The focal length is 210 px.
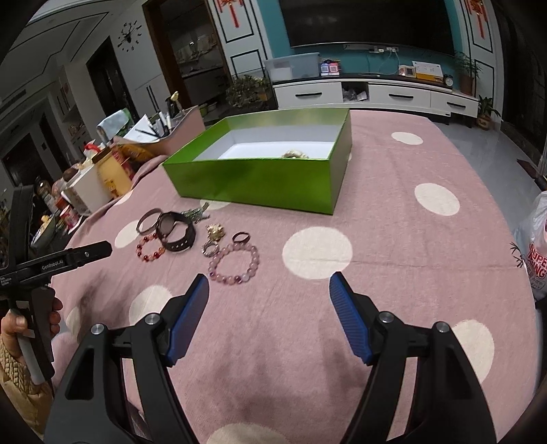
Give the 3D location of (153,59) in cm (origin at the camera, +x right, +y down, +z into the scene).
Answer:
(-152.0, -212.0, 179.2)

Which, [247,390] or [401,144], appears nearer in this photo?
[247,390]

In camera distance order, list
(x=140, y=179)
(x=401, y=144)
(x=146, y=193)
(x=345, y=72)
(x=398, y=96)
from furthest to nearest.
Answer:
(x=345, y=72), (x=398, y=96), (x=140, y=179), (x=146, y=193), (x=401, y=144)

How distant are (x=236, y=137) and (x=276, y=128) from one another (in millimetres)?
111

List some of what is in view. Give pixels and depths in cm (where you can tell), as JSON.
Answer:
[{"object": "small ring", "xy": [240, 237]}, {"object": "pink bead bracelet", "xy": [234, 263]}, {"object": "green box", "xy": [260, 181], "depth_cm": 25.4}, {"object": "white plastic bag", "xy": [533, 246]}]

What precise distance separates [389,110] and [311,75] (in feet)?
2.489

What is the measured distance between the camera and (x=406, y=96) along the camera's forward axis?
1292mm

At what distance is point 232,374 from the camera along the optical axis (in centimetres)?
14.0

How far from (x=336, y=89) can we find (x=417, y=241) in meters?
1.794

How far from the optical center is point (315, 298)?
0.178 m

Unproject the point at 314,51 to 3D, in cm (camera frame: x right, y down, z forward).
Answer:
(42.3, -164.2, 150.2)

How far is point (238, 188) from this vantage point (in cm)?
28.0

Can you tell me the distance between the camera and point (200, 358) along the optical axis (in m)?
0.154

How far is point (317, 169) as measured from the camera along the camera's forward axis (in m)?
0.206

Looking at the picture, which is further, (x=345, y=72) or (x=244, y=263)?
(x=345, y=72)

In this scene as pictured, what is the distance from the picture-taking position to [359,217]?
233mm

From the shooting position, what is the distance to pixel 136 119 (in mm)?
2609

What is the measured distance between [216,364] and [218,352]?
0.012 m
